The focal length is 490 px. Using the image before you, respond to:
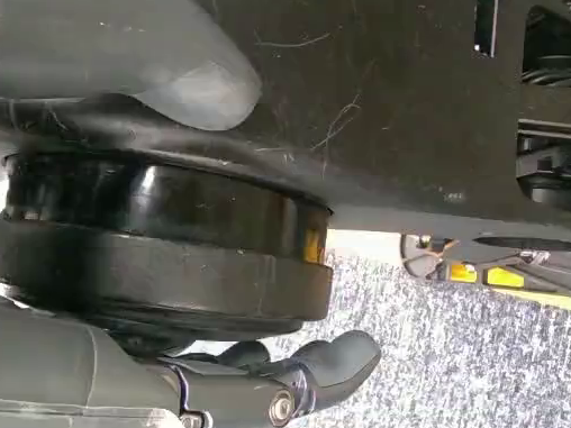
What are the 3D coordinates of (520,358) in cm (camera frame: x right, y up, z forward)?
(24.3, -15.1, 52.3)

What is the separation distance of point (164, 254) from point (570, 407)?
0.505m

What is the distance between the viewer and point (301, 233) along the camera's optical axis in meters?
0.145

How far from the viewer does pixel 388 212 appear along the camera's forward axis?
16.0 centimetres

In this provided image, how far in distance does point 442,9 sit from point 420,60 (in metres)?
0.020

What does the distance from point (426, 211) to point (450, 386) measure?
47.7cm

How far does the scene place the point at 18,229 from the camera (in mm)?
120

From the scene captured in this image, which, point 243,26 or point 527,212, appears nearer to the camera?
point 243,26

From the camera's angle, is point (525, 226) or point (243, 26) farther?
point (525, 226)

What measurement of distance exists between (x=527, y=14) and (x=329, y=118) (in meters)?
0.100

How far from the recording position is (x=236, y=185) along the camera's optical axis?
13.1 centimetres

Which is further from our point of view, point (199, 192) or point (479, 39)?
point (479, 39)

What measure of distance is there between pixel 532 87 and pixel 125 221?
0.150 meters

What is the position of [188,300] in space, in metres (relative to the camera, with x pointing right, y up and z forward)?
(-0.025, -0.022, 0.122)

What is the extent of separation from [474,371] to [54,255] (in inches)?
21.06

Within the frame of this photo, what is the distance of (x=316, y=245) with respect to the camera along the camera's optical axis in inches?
6.01

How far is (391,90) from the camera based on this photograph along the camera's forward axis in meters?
0.152

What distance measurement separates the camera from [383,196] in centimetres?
15.1

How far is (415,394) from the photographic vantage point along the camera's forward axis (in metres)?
0.597

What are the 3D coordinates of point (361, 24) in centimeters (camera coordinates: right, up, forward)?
(2.2, 5.7, 14.7)

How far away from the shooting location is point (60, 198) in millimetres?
122
